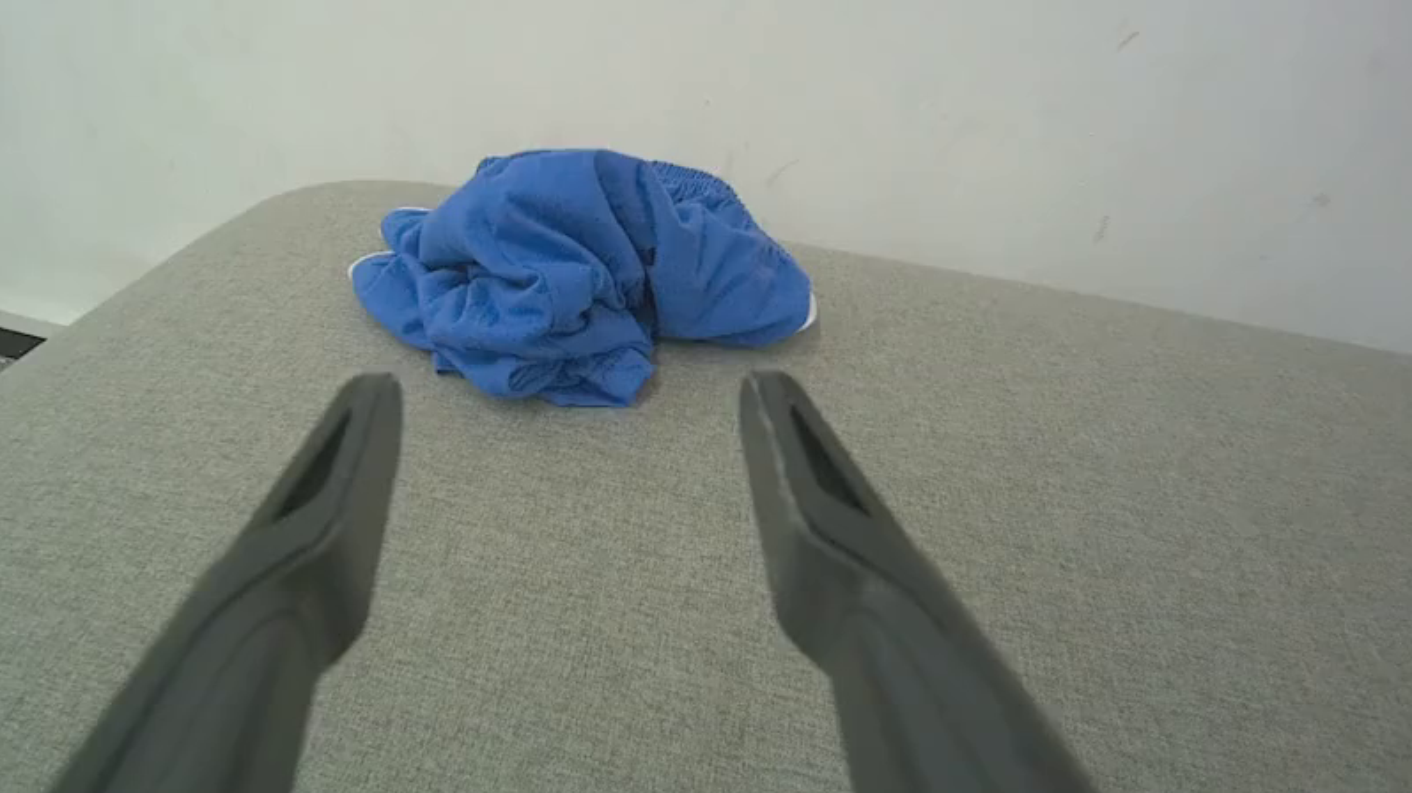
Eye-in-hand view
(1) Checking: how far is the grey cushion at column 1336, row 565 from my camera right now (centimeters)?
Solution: I'd say 28.8cm.
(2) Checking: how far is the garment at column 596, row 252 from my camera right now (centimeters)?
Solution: I'd say 33.2cm.
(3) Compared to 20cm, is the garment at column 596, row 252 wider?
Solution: No.
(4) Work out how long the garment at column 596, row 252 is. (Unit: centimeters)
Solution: About 20.8cm.
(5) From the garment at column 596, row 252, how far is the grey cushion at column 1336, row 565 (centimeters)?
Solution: About 27.6cm apart.
